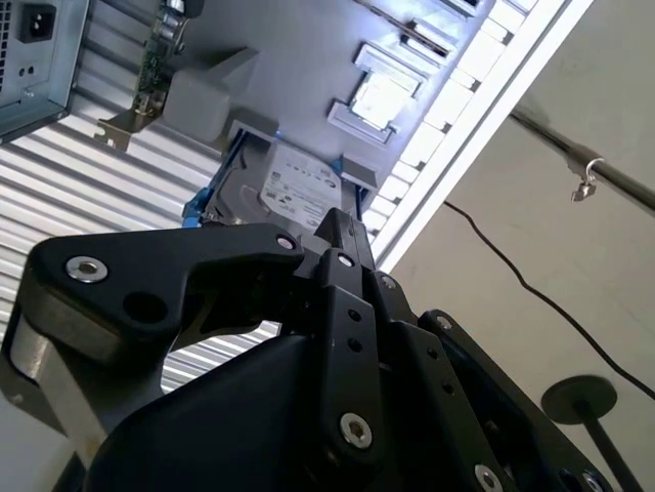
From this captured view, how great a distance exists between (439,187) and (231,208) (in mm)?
215

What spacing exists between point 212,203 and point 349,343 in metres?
0.171

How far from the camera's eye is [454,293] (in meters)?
1.443

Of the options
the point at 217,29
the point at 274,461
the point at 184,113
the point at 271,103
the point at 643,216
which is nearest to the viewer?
the point at 274,461

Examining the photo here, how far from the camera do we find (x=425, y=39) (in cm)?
29.0

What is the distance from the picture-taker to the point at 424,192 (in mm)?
383

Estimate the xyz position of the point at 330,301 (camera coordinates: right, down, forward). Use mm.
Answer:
(1, 13, 92)

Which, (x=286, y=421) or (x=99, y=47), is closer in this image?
(x=286, y=421)

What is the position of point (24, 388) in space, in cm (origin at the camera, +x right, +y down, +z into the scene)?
(-5.6, 2.7, 7.5)

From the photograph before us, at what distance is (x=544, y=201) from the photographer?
124.5cm

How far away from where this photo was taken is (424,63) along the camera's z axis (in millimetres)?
310

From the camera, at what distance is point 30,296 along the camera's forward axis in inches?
2.59

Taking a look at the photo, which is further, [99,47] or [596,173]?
[596,173]

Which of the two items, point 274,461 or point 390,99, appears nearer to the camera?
point 274,461

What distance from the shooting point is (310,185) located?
304 mm

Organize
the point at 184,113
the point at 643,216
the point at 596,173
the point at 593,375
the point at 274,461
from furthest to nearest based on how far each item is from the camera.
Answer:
the point at 593,375
the point at 643,216
the point at 596,173
the point at 184,113
the point at 274,461

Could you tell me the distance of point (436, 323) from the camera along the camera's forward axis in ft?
0.368

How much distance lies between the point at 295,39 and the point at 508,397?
0.962ft

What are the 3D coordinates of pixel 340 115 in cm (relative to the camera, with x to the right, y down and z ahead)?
(1.1, -10.5, 32.8)

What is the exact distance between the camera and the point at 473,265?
137.7cm

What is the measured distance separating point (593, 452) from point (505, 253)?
1.338 m

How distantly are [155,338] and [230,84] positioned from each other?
0.666 feet

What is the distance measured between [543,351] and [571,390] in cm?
26.9
